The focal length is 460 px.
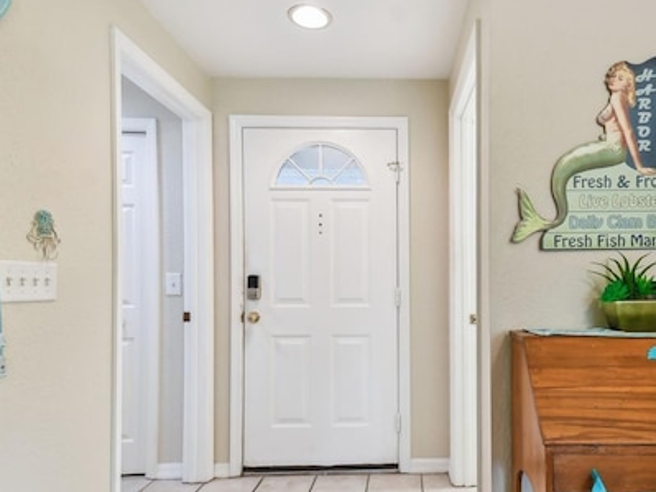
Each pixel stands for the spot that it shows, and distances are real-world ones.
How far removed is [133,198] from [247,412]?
4.58 ft

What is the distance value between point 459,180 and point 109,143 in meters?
1.60

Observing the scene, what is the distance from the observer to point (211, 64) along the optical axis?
2768 millimetres

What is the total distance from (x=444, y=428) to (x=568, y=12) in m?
2.14

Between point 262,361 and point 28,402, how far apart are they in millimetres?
1332

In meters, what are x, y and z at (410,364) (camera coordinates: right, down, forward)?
(0.49, 0.69, 2.63)

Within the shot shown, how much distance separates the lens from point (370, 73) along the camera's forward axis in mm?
2713

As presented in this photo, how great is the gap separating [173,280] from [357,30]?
1.68 meters

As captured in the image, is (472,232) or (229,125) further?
(229,125)

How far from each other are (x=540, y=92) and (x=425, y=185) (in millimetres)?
1280

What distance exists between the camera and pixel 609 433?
3.27 feet

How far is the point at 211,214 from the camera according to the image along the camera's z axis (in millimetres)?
2824

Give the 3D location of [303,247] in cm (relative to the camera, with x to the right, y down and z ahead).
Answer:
(-12, 2, 279)

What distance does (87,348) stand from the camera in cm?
182

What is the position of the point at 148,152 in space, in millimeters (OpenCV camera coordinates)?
(-979, -519, 2911)

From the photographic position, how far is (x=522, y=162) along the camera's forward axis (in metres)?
1.44

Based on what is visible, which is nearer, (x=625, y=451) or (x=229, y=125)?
(x=625, y=451)

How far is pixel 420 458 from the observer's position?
2.58 metres

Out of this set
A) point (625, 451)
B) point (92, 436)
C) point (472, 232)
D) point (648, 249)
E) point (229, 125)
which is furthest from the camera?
point (229, 125)

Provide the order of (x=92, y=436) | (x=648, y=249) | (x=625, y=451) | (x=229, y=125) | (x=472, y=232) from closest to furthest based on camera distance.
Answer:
(x=625, y=451) → (x=648, y=249) → (x=92, y=436) → (x=472, y=232) → (x=229, y=125)

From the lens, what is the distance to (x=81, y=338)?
1789 millimetres

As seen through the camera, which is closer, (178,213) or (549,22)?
(549,22)

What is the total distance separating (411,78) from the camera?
2.74 m
